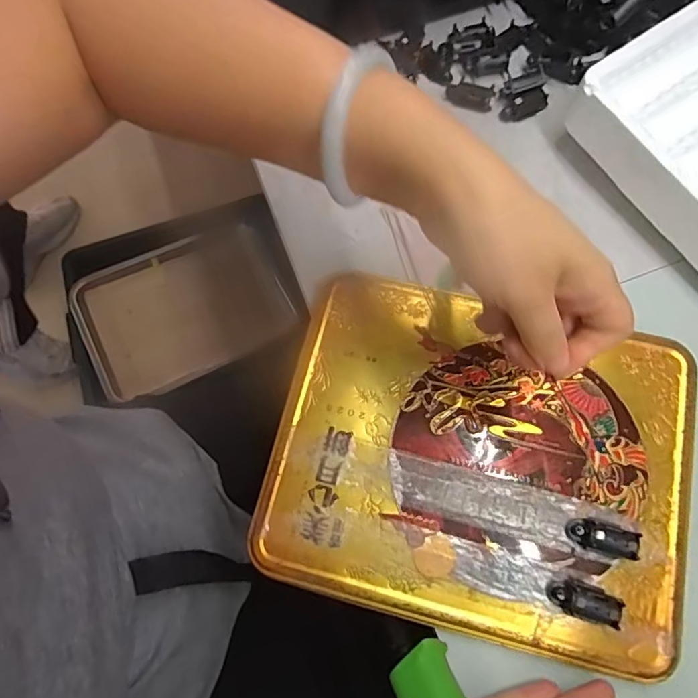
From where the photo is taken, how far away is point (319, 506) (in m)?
0.295

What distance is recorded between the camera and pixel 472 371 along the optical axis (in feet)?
1.035

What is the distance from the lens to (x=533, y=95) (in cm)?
38.1

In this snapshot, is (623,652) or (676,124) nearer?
(623,652)

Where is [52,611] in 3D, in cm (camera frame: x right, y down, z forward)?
(-14.1, 12.5, 24.3)

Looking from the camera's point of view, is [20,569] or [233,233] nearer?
[20,569]

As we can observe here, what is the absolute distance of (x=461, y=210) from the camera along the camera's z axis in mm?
203

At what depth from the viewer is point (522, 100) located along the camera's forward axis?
0.380 m

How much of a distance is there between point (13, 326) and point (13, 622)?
3.145 ft

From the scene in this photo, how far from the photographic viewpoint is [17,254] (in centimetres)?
122.2

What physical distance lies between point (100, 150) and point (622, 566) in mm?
1367

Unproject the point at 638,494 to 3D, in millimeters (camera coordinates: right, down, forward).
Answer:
(166, 83, 292)

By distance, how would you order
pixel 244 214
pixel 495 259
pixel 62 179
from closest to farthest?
pixel 495 259 → pixel 244 214 → pixel 62 179

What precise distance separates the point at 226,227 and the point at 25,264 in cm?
61.7

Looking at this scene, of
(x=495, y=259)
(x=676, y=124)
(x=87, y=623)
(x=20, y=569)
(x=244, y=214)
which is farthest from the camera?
(x=244, y=214)

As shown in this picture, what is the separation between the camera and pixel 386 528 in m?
0.291

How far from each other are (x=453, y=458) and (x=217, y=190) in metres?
1.269

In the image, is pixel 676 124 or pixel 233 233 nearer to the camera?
pixel 676 124

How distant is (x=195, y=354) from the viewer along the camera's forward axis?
0.938m

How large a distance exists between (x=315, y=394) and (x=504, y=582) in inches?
5.92

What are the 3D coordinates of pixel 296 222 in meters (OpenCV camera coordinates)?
(-0.040, -0.097, 0.390)

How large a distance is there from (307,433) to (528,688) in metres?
0.181

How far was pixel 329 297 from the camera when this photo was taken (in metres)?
0.335
